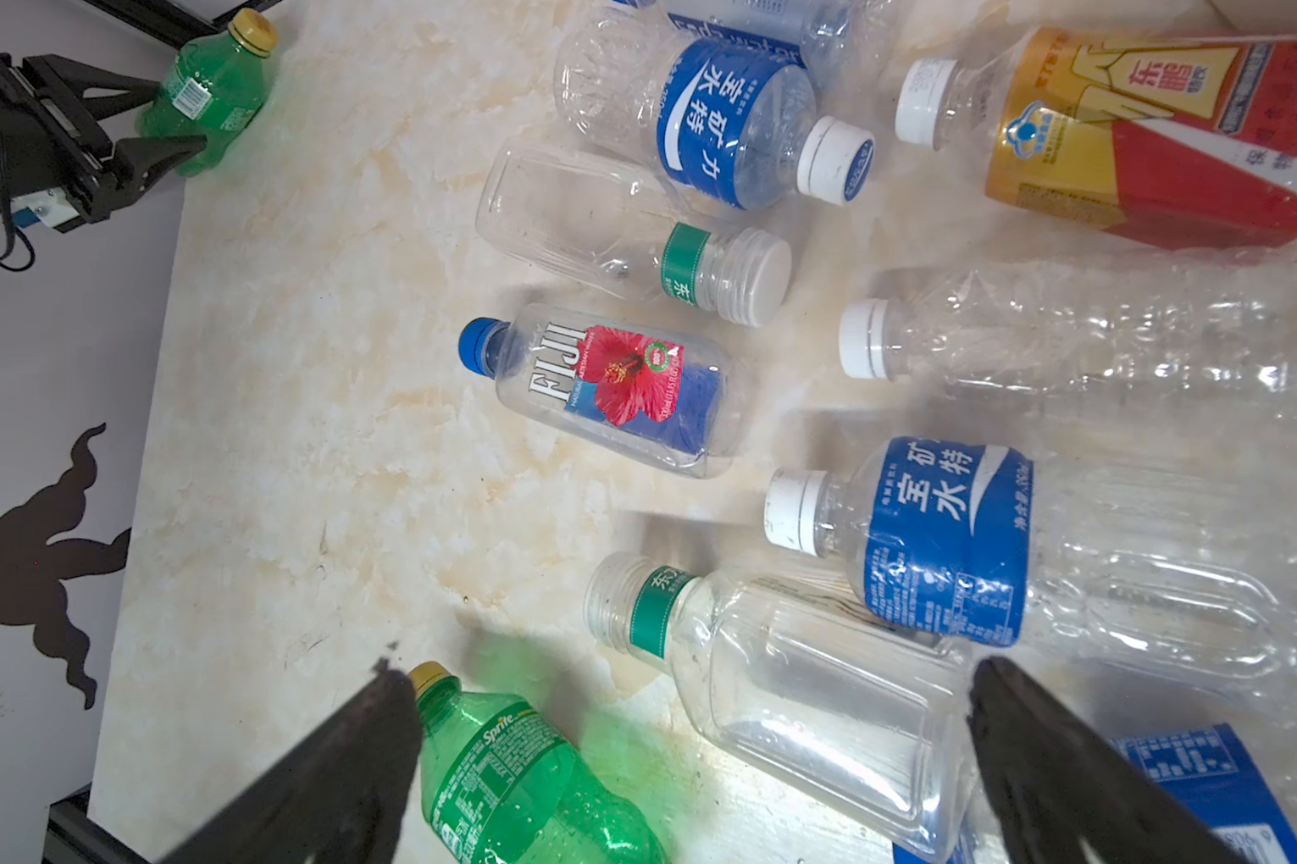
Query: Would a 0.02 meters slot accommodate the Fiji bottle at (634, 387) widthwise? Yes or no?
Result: no
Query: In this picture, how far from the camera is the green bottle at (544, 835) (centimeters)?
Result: 24.4 centimeters
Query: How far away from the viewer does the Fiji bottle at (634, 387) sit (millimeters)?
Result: 257 millimeters
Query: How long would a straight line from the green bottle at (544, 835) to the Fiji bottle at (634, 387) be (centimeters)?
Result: 18.4 centimeters
